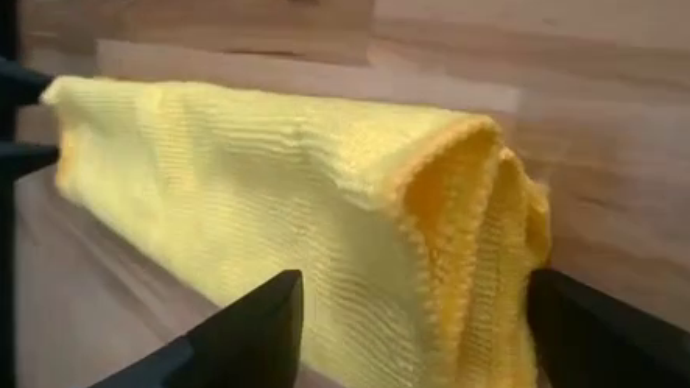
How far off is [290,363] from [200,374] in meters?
0.032

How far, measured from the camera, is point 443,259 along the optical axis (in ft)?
0.303

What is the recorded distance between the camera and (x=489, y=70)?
103 millimetres

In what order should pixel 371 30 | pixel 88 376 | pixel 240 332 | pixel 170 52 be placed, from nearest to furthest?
pixel 240 332 → pixel 371 30 → pixel 170 52 → pixel 88 376

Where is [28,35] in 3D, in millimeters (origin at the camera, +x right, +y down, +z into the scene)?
(-204, -103, 339)

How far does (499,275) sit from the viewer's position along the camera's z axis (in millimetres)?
99

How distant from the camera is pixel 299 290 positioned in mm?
99

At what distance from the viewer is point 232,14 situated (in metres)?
0.170

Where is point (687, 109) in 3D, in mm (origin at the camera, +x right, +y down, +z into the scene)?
(55, -14, 78)

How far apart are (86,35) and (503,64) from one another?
240mm

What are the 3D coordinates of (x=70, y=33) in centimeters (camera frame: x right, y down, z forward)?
(-14.8, -8.7, 28.3)

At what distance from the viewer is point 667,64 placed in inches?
3.14

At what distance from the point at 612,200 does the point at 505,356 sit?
0.124ft

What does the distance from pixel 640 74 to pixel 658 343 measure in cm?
4.4

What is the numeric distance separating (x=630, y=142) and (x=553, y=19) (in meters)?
0.027

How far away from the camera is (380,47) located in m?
0.124

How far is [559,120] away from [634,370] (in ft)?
0.150

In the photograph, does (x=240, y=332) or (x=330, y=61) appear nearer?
(x=240, y=332)

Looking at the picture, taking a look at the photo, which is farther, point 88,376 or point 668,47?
point 88,376

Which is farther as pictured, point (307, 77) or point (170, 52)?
point (170, 52)

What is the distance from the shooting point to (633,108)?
0.084 meters

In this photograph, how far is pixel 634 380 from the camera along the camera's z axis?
6.8 centimetres

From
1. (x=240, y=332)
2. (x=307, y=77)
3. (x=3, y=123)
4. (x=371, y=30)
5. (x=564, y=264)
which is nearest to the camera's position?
(x=240, y=332)
